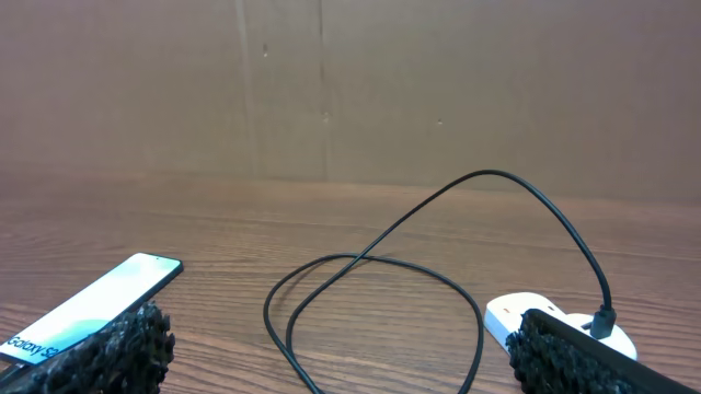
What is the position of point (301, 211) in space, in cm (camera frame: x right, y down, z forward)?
(-7.1, 2.5, 55.5)

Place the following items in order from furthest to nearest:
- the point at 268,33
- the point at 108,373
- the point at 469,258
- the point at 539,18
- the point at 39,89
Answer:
the point at 39,89 → the point at 268,33 → the point at 539,18 → the point at 469,258 → the point at 108,373

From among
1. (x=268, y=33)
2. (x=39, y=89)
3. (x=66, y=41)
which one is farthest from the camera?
(x=39, y=89)

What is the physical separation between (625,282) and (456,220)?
8.14 inches

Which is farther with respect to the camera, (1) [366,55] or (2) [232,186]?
(2) [232,186]

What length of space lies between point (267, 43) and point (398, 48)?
213mm

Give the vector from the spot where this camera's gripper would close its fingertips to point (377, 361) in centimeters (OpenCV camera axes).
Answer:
(2.6, 10.7, 20.8)

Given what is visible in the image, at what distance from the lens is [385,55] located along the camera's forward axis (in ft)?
1.81

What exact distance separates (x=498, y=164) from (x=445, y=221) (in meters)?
0.16

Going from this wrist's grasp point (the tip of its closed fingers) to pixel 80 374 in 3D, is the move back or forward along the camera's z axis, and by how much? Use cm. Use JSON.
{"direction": "back", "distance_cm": 3.2}

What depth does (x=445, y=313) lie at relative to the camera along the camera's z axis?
351 millimetres

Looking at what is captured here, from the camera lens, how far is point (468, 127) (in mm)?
572

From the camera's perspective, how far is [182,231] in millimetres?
507

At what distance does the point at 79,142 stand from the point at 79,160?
1.66 inches

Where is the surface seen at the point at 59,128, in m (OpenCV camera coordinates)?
(-0.603, -0.141, 0.737)

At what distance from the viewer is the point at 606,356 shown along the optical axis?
0.219 ft

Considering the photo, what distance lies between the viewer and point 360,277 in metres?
0.41

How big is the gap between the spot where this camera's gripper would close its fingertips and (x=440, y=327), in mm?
271

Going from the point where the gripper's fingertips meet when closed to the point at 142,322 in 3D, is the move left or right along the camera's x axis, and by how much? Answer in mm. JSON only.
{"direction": "left", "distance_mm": 48}

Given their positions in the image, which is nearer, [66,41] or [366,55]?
[366,55]

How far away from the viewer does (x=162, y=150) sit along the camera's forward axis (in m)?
0.71

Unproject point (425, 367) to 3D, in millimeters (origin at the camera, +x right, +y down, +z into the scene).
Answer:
(66, 144, 297)

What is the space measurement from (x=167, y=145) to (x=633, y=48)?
78.9 centimetres

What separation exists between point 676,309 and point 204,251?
52.5 centimetres

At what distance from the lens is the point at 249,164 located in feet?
2.24

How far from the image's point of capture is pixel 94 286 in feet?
1.27

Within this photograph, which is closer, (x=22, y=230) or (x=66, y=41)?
(x=22, y=230)
